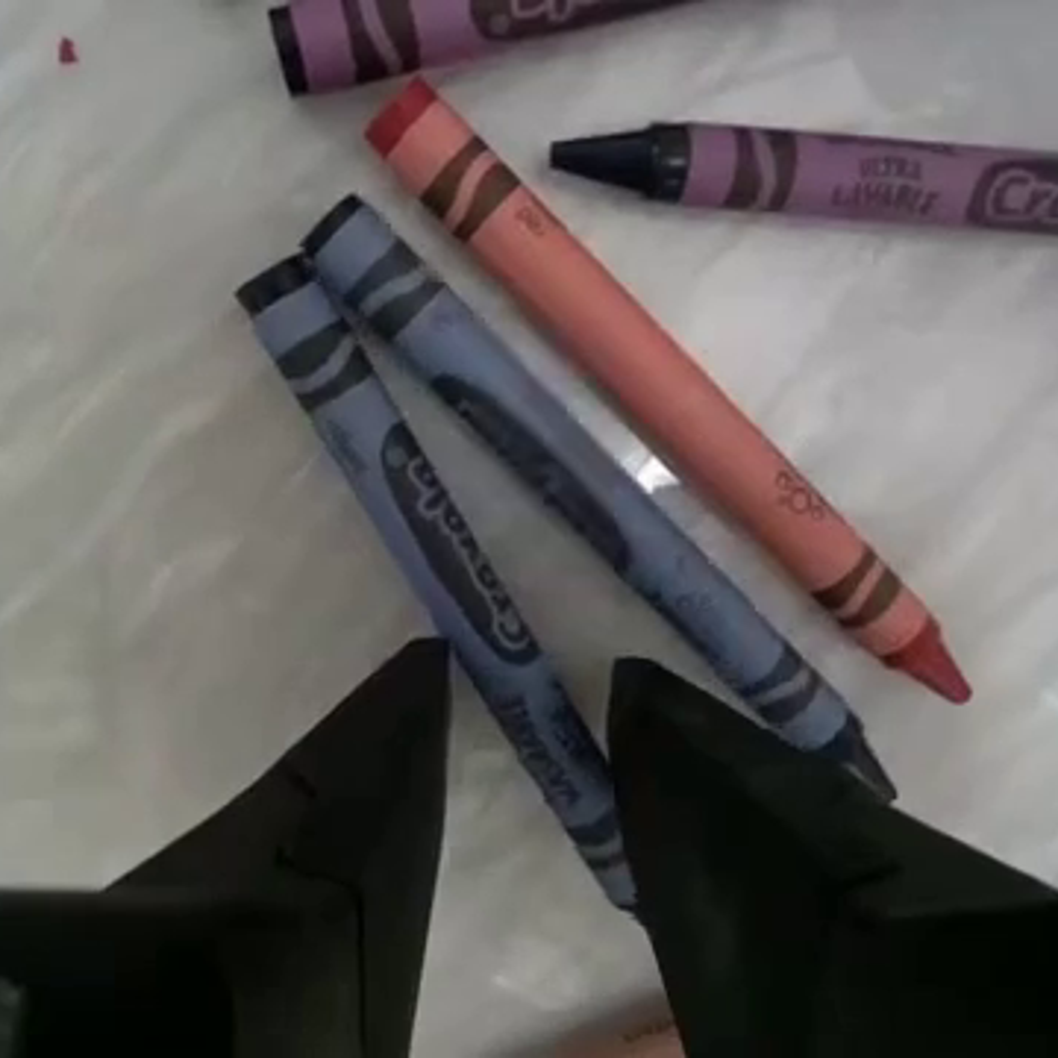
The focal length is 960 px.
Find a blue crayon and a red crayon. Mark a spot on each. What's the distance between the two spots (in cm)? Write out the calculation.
Blue crayon: at (304, 336), depth ≈ 9.7 cm
Red crayon: at (709, 442), depth ≈ 10.4 cm
Difference in the image plane ≈ 4.4 cm
Depth difference = 10.4 - 9.7 = 0.7 cm
Straight-line distance = sqrt(difference in the image plane^2 + depth difference^2) = sqrt(4.4^2 + 0.7^2) = 4.5 cm
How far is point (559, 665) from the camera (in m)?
0.110
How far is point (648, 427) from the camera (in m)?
0.107
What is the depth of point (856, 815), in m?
0.068
